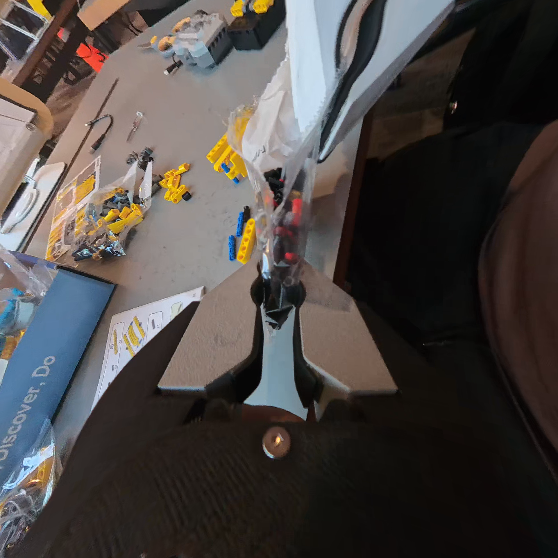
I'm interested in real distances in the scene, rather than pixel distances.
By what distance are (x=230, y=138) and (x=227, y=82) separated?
278mm

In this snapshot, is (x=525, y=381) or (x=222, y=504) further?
(x=525, y=381)

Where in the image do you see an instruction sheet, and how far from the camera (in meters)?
[141, 329], 0.227 meters

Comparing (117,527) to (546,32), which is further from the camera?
(546,32)

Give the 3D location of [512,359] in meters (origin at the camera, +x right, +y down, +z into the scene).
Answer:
(0.171, 0.059, 0.171)

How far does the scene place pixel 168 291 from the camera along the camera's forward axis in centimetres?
23.0

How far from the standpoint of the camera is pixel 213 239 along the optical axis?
0.228 m

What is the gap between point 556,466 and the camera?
0.495 ft

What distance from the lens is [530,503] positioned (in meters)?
0.153

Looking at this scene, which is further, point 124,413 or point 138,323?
point 138,323

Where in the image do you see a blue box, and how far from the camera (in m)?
(51, 341), 0.226 m

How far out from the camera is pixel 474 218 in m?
0.217

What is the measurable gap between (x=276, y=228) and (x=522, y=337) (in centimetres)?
19.0

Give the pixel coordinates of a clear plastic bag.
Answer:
[284, 217]

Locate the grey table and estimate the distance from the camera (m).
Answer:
(187,121), 0.332 m

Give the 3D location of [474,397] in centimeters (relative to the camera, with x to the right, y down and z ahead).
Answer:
(15.7, 9.5, 18.8)

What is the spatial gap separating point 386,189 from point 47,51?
2111 mm

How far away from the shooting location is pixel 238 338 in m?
0.079

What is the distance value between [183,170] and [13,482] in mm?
331

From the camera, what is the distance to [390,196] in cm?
27.1

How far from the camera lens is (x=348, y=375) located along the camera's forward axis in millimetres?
68
